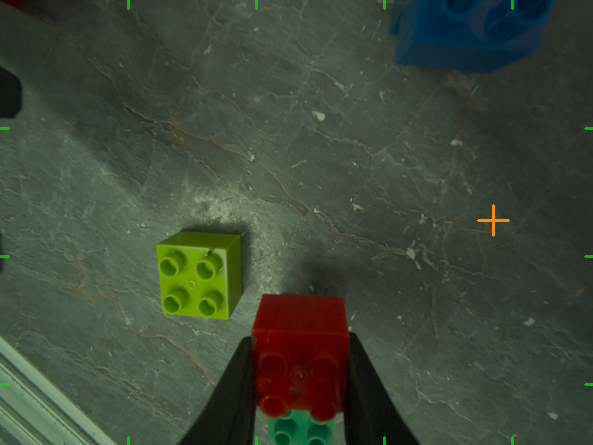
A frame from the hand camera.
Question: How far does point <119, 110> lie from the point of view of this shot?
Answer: 11.4 cm.

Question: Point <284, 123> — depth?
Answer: 10.8 cm.

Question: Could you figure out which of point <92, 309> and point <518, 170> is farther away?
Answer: Point <92, 309>.

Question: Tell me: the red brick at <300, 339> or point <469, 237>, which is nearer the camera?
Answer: The red brick at <300, 339>.

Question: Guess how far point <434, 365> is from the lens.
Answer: 12.8 cm.

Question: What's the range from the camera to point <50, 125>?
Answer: 11.9 cm.

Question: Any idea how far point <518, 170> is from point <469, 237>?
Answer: 3.2 cm.

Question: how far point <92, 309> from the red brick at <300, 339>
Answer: 13.1 cm.

